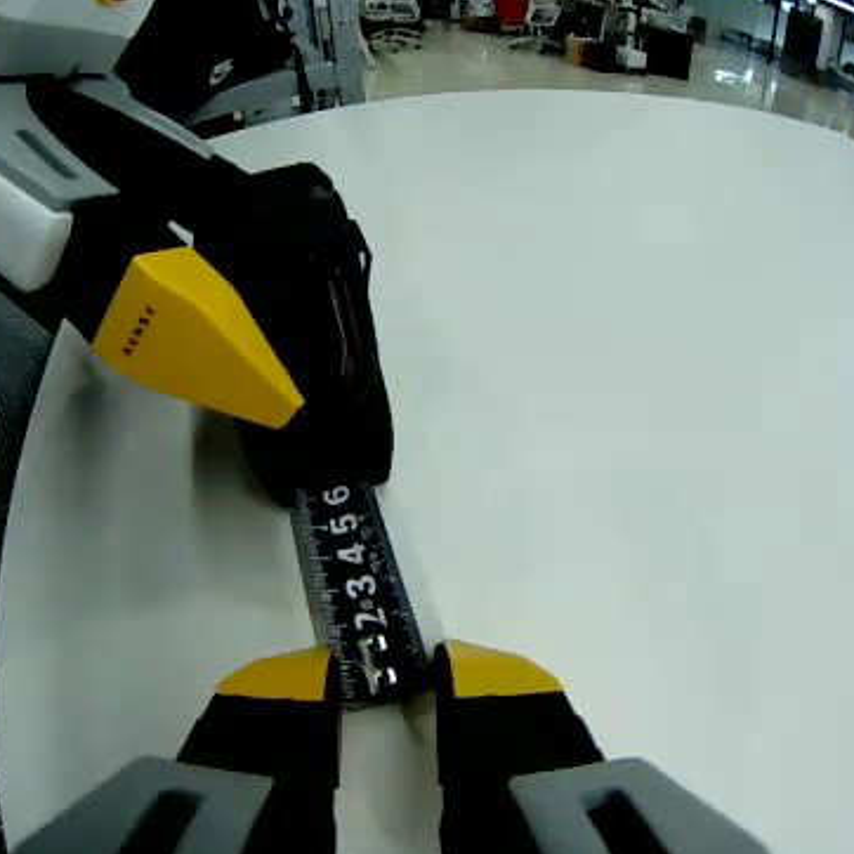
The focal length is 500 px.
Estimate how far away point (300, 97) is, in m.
0.794
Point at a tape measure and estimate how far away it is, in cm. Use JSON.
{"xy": [355, 588], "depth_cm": 12.6}
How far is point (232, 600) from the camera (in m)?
0.137
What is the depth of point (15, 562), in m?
0.145
